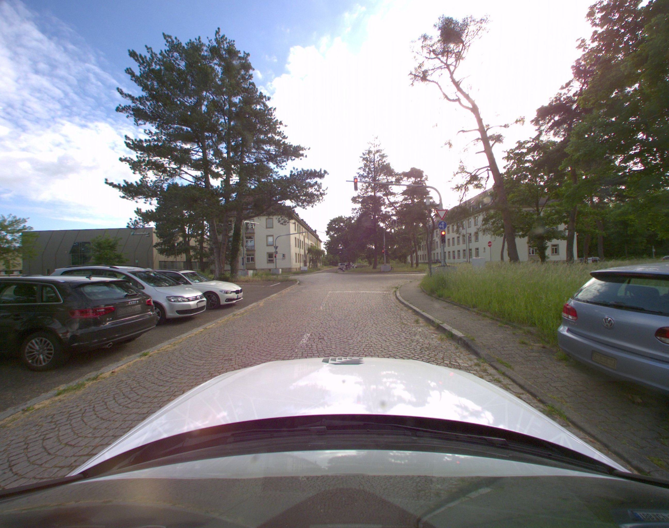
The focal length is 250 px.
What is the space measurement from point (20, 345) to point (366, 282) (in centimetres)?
1729

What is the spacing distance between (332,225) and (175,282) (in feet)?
177

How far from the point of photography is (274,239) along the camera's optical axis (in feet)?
166

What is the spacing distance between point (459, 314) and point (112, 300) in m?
7.68

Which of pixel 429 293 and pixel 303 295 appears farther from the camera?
pixel 303 295

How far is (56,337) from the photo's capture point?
3953 mm

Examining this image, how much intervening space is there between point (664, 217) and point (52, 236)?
8709cm

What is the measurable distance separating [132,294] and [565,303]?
23.2 ft

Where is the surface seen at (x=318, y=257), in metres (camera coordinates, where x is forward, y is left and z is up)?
(69.58, 5.64, 1.34)

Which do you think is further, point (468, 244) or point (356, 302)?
point (468, 244)

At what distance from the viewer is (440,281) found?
10.8 m

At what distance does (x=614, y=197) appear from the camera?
34015mm

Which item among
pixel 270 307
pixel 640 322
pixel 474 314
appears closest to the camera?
pixel 640 322

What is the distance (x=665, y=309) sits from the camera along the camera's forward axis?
230cm

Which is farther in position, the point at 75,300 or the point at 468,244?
the point at 468,244

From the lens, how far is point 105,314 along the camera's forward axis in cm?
420

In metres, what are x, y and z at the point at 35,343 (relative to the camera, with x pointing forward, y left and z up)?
(3.88, 4.71, -1.23)

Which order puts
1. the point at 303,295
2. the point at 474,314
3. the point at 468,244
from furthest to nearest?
the point at 468,244
the point at 303,295
the point at 474,314

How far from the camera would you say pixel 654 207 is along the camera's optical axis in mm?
14397

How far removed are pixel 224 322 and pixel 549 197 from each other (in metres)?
30.5

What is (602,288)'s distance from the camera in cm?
315

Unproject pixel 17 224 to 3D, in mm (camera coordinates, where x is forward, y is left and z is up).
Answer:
(29829, 38347, 4431)

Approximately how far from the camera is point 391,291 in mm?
13987
